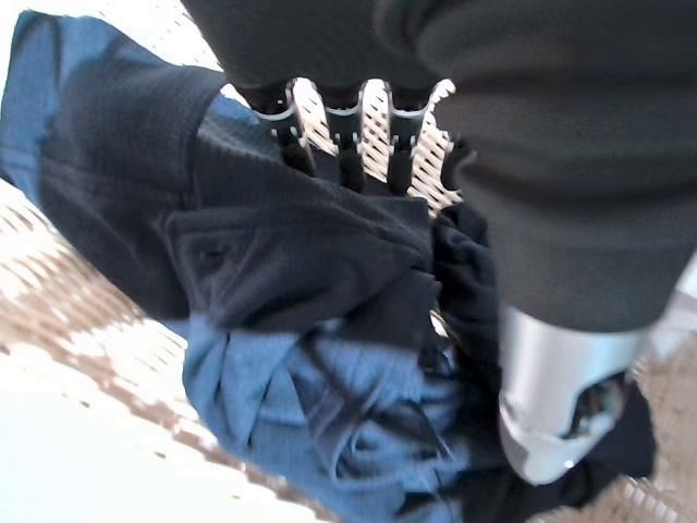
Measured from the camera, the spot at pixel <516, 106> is 49 mm away.
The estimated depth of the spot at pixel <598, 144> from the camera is 46 mm.
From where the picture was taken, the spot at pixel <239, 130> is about 179 mm away.
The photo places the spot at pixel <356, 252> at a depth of 135 mm.
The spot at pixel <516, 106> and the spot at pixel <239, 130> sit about 164 mm from each other.
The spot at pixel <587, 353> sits 67 mm from the camera.
